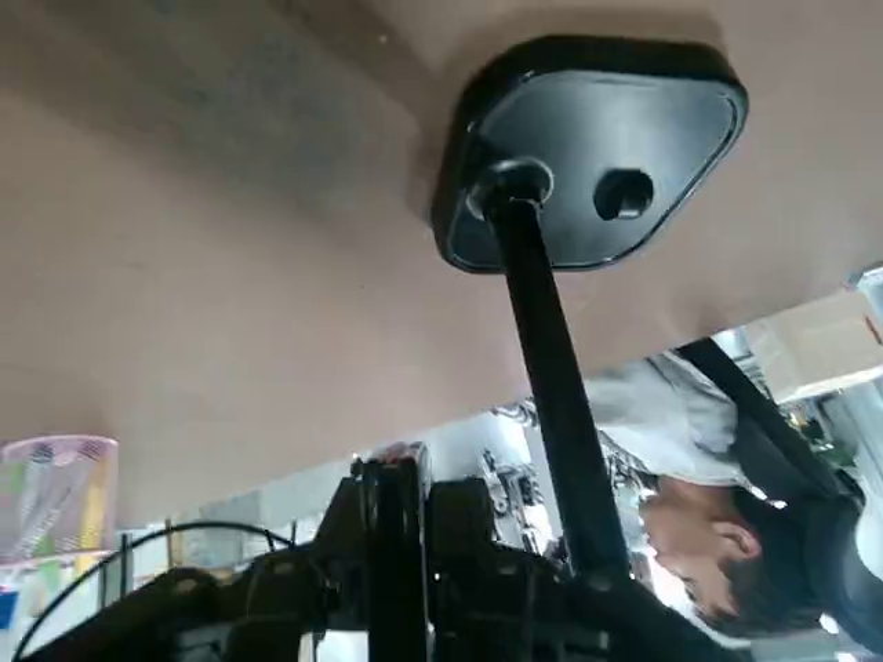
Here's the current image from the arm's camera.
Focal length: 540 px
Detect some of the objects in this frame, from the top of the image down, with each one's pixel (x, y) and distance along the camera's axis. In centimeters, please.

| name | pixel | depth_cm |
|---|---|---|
| black motorcycle mirror | [564, 152] | 21.7 |
| pink mesh pen holder | [58, 493] | 41.9 |

